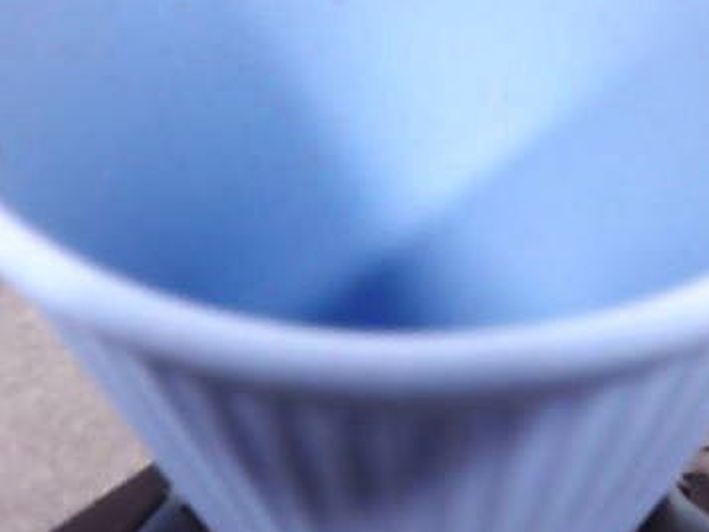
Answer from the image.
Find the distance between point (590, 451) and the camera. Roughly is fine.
About 6 cm

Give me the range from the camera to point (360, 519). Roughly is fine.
About 7 cm

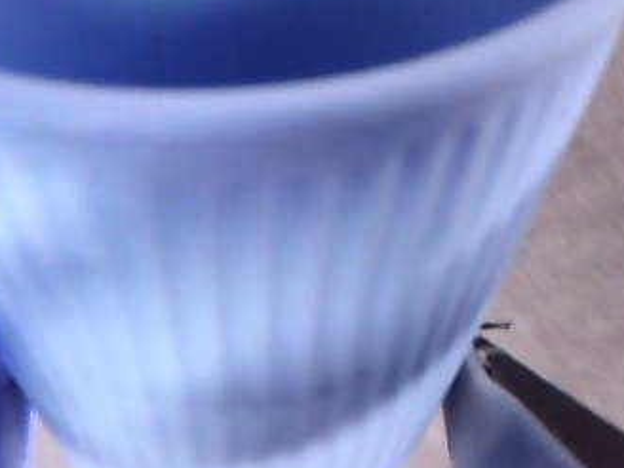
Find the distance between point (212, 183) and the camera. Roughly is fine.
About 6 cm

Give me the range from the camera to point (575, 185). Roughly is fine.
About 25 cm

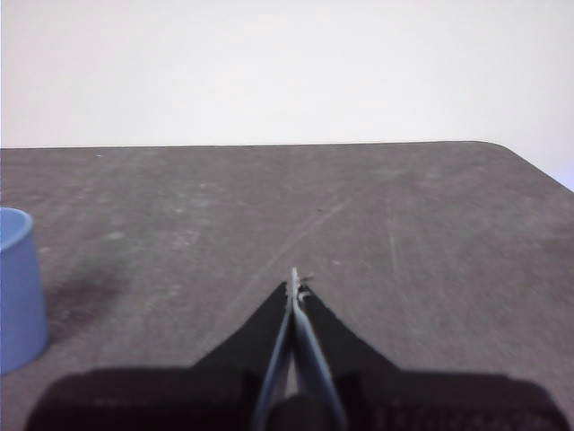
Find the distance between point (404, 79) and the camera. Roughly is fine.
About 73 cm

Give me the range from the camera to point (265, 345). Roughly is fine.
About 9 cm

